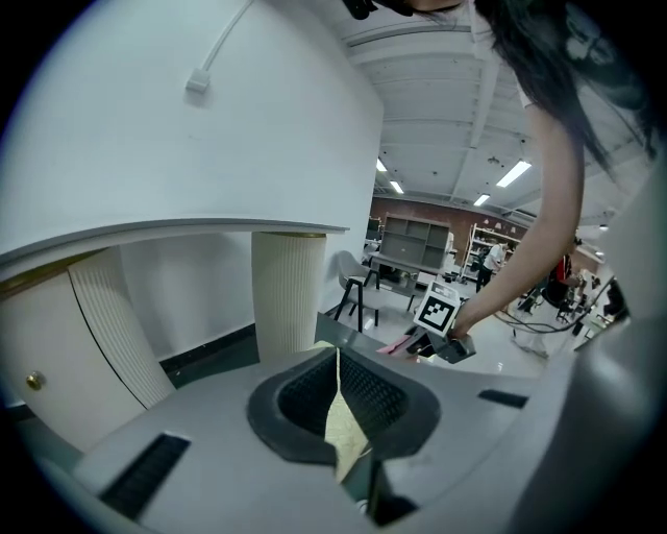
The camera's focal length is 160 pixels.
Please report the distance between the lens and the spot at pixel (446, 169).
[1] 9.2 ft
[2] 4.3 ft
[1]
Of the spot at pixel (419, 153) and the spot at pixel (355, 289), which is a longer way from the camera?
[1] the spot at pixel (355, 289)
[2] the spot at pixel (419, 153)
[2]
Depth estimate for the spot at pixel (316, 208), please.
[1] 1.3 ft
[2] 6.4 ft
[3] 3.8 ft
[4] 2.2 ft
[3]
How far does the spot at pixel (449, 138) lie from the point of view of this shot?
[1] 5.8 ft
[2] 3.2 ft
[1]
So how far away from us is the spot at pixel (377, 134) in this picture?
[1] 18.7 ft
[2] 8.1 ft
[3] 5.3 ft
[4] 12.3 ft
[3]
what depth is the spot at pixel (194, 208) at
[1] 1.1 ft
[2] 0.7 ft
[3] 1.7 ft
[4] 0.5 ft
[3]
